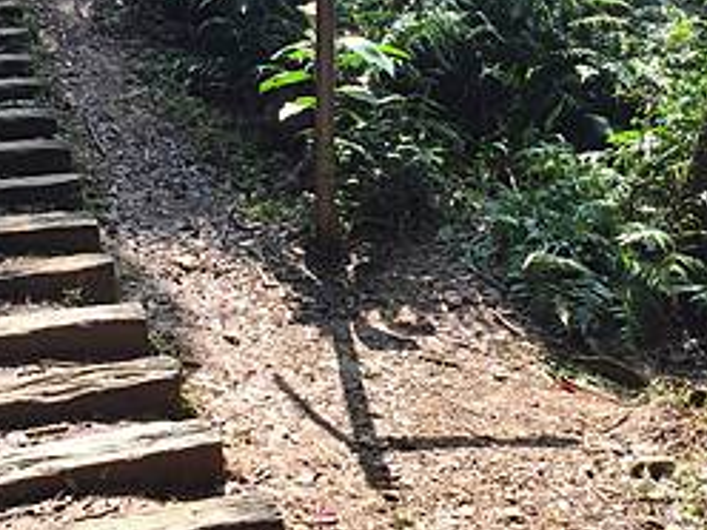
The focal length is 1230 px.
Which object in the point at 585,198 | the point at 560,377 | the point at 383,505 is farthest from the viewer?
the point at 585,198

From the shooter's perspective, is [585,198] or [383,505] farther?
[585,198]

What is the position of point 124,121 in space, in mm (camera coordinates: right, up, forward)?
(-1648, 1046, 8916)

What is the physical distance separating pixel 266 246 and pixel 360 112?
4.11 ft

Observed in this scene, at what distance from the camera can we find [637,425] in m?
6.21

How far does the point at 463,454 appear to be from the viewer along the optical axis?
5.86 m

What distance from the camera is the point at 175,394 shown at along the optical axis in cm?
555

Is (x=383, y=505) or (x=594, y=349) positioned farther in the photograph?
(x=594, y=349)

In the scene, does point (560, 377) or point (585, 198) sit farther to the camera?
point (585, 198)

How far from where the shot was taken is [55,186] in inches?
292

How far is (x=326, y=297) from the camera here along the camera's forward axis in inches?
285

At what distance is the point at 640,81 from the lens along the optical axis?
927 cm

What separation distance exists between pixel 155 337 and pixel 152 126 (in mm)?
2926

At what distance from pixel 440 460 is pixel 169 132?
4039 millimetres

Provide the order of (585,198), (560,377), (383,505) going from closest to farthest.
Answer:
1. (383,505)
2. (560,377)
3. (585,198)

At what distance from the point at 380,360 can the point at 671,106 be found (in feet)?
9.84

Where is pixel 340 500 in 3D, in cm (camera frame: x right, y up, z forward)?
(-5, -98, 533)

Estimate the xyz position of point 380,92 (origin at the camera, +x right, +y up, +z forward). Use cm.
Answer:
(19, 121, 857)

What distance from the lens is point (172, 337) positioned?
6458 mm

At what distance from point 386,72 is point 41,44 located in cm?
288

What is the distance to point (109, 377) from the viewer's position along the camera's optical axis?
5.50 meters

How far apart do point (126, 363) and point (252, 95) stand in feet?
13.4

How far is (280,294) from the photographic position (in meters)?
7.18
